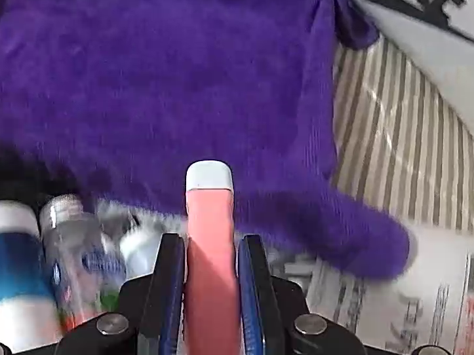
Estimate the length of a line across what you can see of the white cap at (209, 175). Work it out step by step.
True size ~ 1.5 cm
Opposite edges: (186, 176), (231, 175)
Size in the image = sqrt((231 - 186)**2 + (176 - 175)**2) = 45 px
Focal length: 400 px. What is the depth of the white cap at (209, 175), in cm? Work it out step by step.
Depth = focal length * true size / size in the image = 400 * 1.5 / 45 = 13.3 cm
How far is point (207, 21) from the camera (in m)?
0.312
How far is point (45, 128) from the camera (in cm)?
25.3
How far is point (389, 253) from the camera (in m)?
0.174
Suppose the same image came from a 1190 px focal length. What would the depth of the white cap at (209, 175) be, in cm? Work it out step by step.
Depth = focal length * true size / size in the image = 1190 * 1.5 / 45 = 39.7 cm
